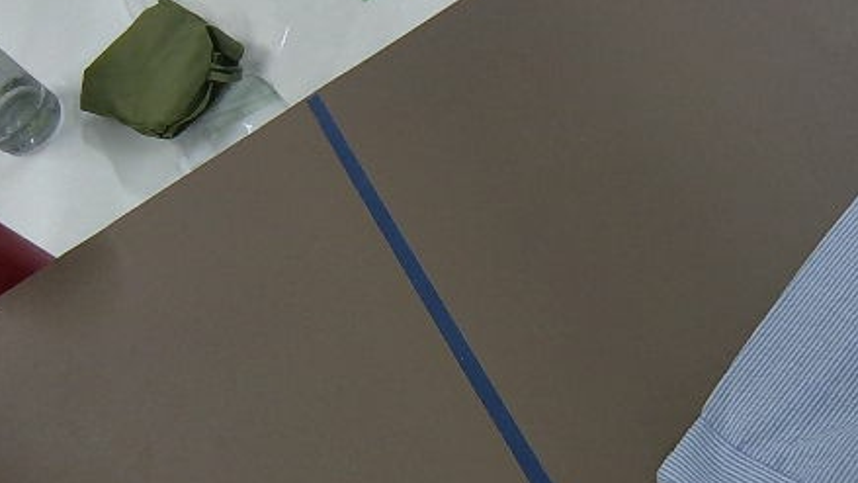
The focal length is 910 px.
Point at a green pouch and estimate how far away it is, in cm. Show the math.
Location: (155, 79)
Endpoints: (117, 118), (210, 25)
Apparent size = √((210 - 117)² + (118 - 25)²) = 132 px
True size ≈ 10.7 cm
Depth = focal length × true size / apparent size = 910 × 10.7 / 132 = 73.8 cm
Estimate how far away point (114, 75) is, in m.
0.762
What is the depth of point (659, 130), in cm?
54.5
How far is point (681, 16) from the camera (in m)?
0.575
